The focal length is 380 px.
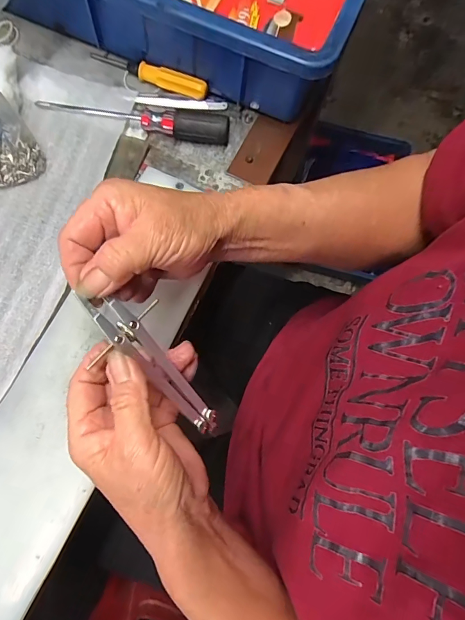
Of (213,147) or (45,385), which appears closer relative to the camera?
(45,385)

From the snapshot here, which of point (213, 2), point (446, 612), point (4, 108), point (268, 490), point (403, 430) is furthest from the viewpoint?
point (213, 2)

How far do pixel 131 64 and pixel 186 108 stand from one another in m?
0.071

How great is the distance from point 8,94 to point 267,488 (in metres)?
0.396

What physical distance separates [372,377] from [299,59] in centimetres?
24.8

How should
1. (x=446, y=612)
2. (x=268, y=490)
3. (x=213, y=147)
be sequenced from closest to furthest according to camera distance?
(x=446, y=612) → (x=268, y=490) → (x=213, y=147)

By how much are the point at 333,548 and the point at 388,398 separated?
80 millimetres

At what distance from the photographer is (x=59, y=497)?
0.812 ft

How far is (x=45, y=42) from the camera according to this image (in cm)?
39.4

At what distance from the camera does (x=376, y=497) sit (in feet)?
0.575

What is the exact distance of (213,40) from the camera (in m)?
0.323

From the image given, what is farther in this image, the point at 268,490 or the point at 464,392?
the point at 268,490

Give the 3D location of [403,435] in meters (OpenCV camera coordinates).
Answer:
(0.075, 0.056, 0.168)

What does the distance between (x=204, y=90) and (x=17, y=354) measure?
29.0 cm

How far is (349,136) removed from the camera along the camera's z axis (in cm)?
119.8

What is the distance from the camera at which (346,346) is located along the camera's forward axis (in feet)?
0.773

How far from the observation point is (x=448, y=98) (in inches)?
57.22

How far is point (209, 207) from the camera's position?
0.753 ft

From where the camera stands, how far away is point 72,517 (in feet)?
0.799

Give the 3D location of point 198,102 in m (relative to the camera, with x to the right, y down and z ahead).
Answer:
(-0.035, -0.195, 0.383)

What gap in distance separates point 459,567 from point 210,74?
408 millimetres

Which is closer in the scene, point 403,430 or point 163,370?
point 403,430

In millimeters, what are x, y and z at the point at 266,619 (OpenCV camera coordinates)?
(19, 173, 193)
